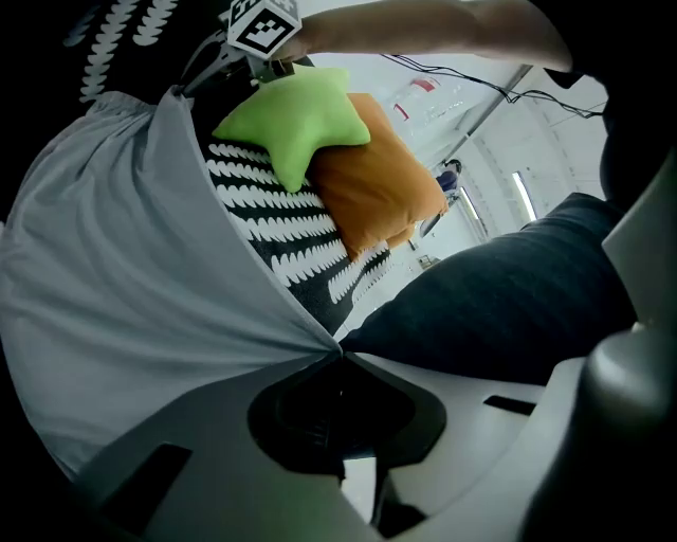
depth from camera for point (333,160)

Point (333,160) sits 13.4 inches from the camera.

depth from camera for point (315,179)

Point (315,179) sits 14.7 inches from the camera.

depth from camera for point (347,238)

Point (347,238) sits 14.7 inches from the camera.

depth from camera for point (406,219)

Point (406,219) sits 14.7 inches from the camera.

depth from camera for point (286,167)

Point (286,167) sits 10.7 inches from the camera.

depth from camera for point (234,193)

Point (234,193) sits 7.6 inches from the camera.

